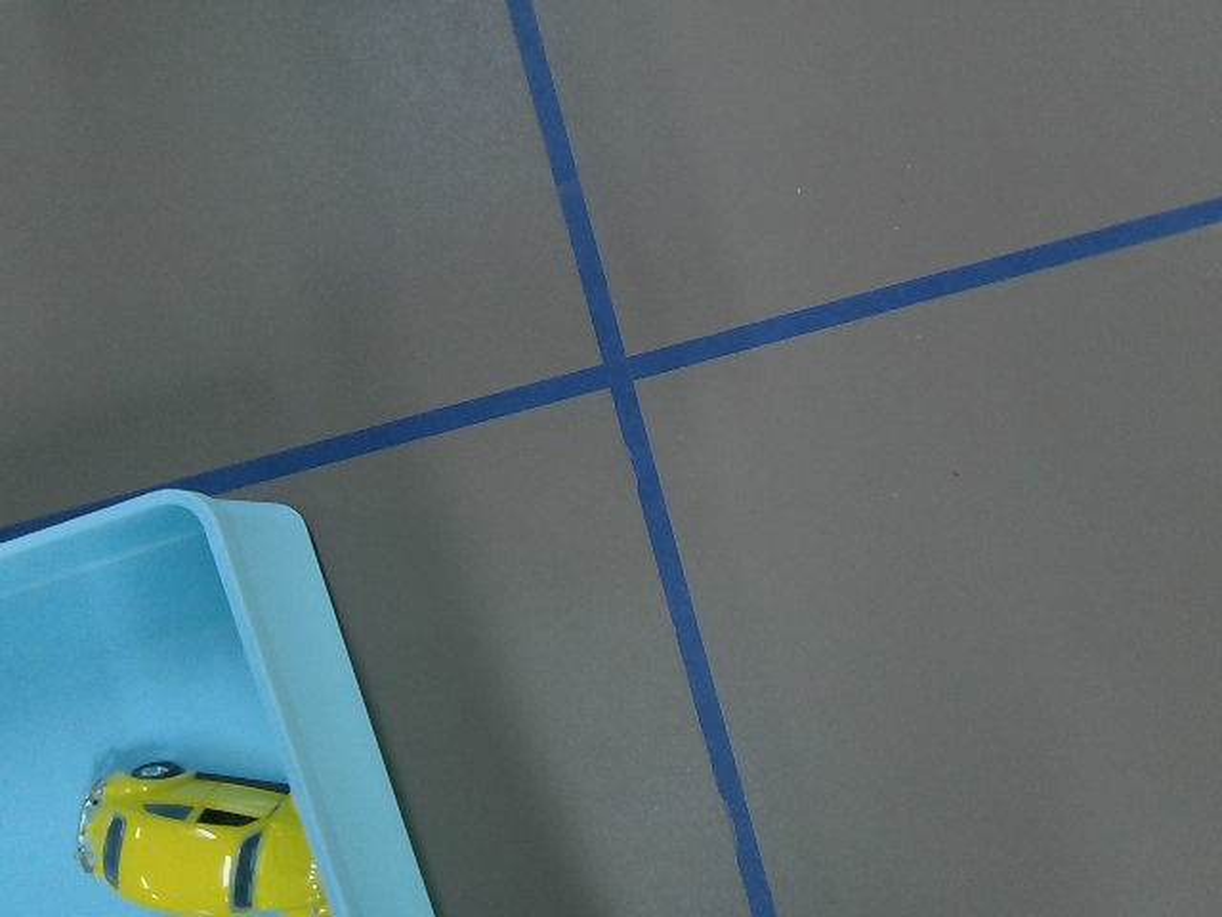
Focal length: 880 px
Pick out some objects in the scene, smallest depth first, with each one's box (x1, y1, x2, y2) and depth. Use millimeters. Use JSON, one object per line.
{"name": "yellow toy car", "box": [76, 762, 330, 917], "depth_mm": 335}
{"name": "light blue plastic bin", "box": [0, 491, 433, 917], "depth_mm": 369}

